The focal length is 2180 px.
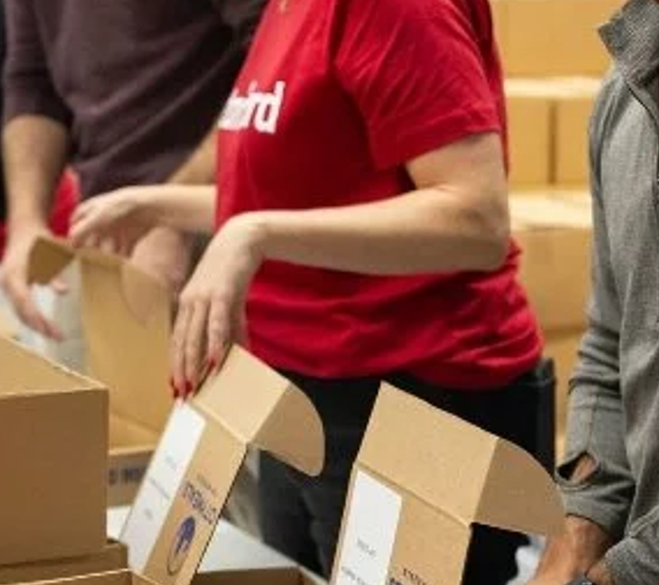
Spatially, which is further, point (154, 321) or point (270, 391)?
point (154, 321)

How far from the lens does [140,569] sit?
203 centimetres

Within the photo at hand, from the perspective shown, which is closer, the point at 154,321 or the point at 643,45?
the point at 643,45

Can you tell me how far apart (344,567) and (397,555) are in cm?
9

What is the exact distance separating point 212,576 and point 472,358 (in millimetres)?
409

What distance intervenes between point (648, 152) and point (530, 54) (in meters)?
2.64

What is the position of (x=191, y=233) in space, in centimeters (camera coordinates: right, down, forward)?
(-17, -7, 272)

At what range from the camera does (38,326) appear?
297 cm

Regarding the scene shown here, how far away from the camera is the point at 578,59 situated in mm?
4439

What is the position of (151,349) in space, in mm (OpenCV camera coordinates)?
(-230, 74, 2831)

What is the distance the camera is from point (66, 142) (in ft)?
10.6

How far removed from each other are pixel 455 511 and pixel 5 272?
1570 millimetres

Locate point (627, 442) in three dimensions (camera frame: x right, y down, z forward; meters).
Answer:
(0.25, 0.13, 1.86)

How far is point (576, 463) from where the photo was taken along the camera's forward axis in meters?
1.98

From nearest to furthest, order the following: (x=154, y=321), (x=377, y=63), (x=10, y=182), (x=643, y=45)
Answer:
(x=643, y=45) → (x=377, y=63) → (x=154, y=321) → (x=10, y=182)

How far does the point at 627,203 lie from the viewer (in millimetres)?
1829

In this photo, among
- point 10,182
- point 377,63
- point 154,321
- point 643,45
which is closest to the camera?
point 643,45

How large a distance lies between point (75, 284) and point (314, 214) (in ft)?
3.15

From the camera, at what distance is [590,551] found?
1.90 metres

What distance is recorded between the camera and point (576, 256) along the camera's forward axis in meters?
3.65

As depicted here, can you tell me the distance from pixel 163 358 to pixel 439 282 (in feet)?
2.00

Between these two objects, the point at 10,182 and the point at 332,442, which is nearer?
the point at 332,442

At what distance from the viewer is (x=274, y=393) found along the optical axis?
190cm
